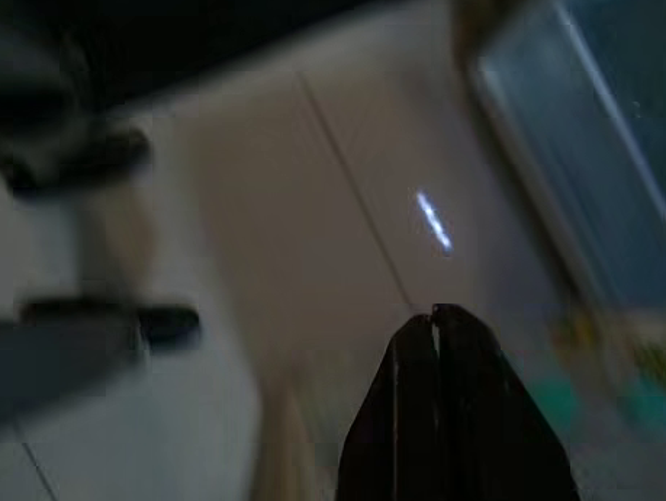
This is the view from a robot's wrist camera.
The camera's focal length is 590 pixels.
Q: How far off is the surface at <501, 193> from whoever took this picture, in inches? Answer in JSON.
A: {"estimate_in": 35.5}
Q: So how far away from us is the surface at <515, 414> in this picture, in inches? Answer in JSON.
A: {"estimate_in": 3.1}
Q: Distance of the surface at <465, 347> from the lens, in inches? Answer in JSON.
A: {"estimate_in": 3.5}
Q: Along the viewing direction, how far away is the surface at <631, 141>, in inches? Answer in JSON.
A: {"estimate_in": 24.2}
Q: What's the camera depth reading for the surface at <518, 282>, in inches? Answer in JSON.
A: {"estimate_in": 35.2}
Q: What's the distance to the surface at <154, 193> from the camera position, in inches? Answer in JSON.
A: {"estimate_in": 34.4}
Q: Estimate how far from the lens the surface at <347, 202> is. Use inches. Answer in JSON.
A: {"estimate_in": 34.9}
